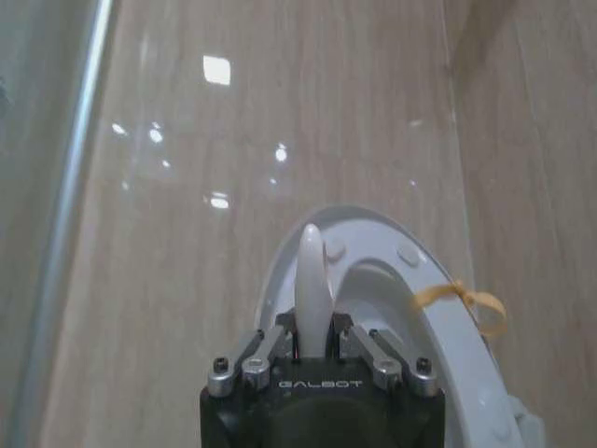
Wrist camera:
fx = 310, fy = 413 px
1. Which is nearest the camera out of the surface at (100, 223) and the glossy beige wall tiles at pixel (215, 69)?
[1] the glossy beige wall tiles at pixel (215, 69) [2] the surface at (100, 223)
[2]
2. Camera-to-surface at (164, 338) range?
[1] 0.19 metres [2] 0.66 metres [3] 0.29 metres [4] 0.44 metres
[2]
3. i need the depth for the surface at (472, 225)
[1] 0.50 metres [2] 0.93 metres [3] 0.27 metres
[2]
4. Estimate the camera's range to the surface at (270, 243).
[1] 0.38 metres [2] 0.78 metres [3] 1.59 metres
[2]
